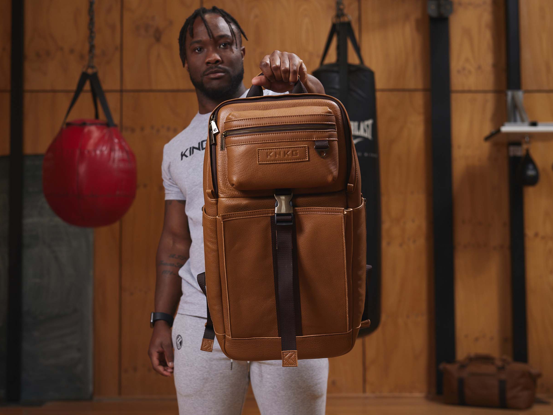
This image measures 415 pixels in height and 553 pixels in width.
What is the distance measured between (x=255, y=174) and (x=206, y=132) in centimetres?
54

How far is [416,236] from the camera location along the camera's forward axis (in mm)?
3248

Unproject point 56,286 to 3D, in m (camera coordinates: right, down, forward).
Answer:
(-1.39, 0.50, 3.13)

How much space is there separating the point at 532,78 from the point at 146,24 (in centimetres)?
255

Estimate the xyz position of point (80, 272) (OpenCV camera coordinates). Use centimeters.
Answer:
(-124, 41, 313)

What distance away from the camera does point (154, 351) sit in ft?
4.51

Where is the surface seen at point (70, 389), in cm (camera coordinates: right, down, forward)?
(-129, 114, 309)

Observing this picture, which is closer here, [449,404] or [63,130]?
[63,130]

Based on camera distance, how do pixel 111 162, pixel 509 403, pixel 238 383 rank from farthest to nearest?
1. pixel 509 403
2. pixel 111 162
3. pixel 238 383

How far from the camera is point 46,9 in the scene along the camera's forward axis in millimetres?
3210

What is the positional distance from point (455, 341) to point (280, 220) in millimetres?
2679

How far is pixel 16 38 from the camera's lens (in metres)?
3.13

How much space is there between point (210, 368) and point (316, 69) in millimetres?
2004

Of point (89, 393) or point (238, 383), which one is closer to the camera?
point (238, 383)

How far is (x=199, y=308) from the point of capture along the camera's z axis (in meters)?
1.29

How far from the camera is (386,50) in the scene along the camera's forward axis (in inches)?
129

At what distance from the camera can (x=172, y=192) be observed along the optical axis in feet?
4.77

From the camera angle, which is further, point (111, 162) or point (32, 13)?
point (32, 13)

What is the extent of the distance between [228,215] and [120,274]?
2477mm

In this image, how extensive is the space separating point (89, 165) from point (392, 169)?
1.88 meters

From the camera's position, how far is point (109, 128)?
246 cm

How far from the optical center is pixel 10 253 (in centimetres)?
308

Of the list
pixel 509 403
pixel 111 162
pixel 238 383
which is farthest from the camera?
pixel 509 403
